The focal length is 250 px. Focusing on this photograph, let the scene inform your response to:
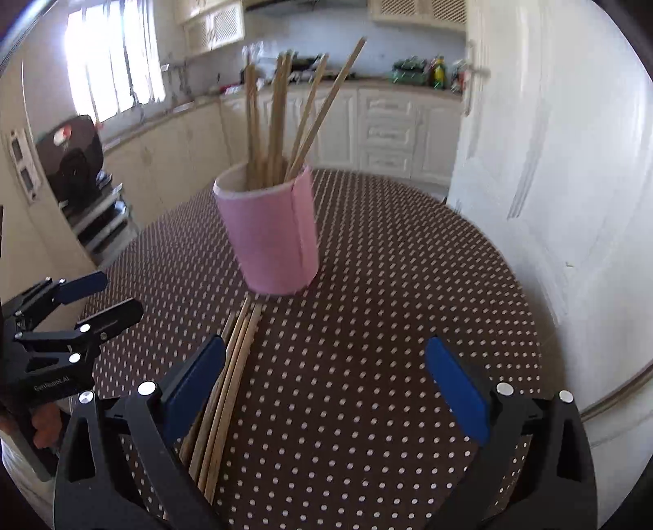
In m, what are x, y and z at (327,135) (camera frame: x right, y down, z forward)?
(0.008, -0.959, 1.671)

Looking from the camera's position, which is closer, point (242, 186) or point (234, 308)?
point (242, 186)

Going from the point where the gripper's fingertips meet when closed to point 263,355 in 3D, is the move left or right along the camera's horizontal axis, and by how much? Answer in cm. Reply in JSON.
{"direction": "left", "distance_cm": 5.4}

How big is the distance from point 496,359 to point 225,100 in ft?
7.436

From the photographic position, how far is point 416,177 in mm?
1684

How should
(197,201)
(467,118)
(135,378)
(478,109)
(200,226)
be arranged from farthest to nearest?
(467,118) > (478,109) > (197,201) > (200,226) > (135,378)

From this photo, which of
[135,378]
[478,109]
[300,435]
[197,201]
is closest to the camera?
[300,435]

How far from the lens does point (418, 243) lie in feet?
0.947

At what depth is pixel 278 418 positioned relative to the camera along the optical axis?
162 millimetres

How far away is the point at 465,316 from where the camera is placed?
21.3 centimetres

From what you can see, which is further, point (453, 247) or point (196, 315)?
point (453, 247)

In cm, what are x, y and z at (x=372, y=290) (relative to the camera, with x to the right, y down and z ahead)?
(4.5, 2.2, 24.3)

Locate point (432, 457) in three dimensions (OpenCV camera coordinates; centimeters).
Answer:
(7.5, 13.5, 13.1)

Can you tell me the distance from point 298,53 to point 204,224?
2159 mm

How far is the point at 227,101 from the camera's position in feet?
5.337

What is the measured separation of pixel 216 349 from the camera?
10.0 centimetres

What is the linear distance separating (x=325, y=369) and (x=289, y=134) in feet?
6.315

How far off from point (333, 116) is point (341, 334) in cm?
173.4

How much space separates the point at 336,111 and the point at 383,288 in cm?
167.7

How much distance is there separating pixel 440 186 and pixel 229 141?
5.841 ft

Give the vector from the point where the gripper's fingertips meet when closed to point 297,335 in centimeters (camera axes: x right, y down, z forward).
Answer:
(-2.6, 2.2, 8.3)

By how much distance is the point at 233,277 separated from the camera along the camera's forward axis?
0.264 metres

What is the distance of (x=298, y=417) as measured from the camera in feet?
0.531

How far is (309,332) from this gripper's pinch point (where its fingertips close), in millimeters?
88

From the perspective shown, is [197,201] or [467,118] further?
[467,118]

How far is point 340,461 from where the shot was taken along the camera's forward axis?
137mm

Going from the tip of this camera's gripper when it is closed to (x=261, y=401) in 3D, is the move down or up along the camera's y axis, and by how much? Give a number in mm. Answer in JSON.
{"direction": "down", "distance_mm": 67}
